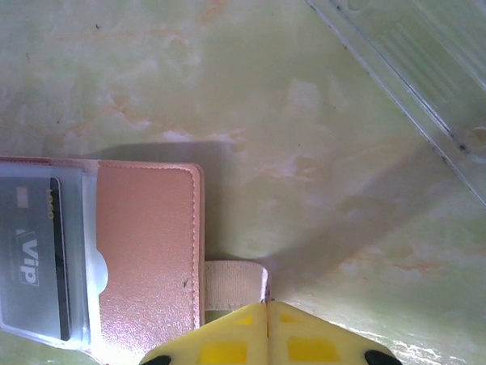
Question: How far must I translate sideways so my jaws align with the card holder @ (141, 283) in centimeters?
Answer: Left: 5.4 cm

Question: The black credit card sideways from the fingers: how far in centimeters?
Answer: Left: 12.0 cm

Question: Current distance from fingertips to the pale closing strap in centimeters?
Answer: Around 4.1 cm

Question: How much more forward travel do the fingers need to be level with the card holder @ (141, 283) in centimeters?
Answer: Around 3.8 cm

Question: Looking down the gripper's axis, how far ahead of the tips is the black credit card in centimeters?
Answer: Around 6.3 cm

